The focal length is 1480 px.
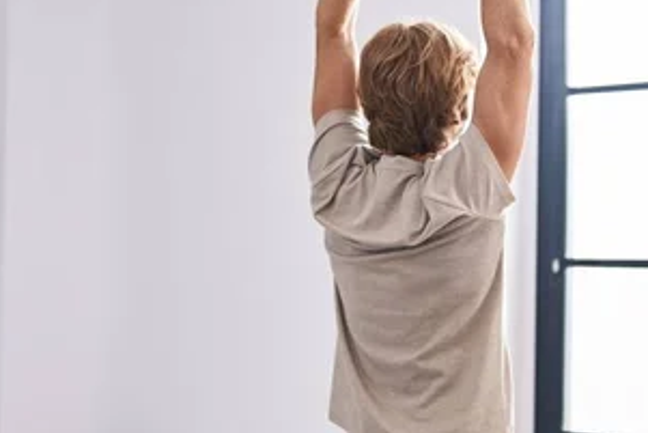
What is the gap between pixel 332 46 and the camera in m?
2.25

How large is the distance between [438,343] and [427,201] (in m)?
0.20

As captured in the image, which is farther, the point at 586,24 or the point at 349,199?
the point at 586,24

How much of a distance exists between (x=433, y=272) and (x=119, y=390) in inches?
129

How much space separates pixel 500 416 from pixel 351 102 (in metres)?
0.53

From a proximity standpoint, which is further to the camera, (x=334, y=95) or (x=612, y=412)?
(x=612, y=412)

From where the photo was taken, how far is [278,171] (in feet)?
15.1

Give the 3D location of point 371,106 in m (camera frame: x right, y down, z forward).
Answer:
(0.07, -0.16, 2.17)

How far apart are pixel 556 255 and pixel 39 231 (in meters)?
1.90

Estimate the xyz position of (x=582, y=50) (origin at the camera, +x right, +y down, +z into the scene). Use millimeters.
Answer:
(726, -466, 4149)

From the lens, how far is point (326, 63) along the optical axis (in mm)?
2247

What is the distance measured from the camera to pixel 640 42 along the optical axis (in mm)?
4019

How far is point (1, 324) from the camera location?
198 inches

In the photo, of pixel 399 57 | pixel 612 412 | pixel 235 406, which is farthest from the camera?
pixel 235 406

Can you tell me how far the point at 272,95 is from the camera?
182 inches

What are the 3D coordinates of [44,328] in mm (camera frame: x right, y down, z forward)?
(-962, 385, 5102)

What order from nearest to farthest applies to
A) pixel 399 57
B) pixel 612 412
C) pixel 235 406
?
pixel 399 57 → pixel 612 412 → pixel 235 406

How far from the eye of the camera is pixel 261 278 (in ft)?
15.2

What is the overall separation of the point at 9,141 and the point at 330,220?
309 centimetres

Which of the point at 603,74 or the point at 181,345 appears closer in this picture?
the point at 603,74

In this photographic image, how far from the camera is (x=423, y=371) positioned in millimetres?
2079

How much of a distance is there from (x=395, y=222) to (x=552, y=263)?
212 cm

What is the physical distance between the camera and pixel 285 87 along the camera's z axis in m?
4.59
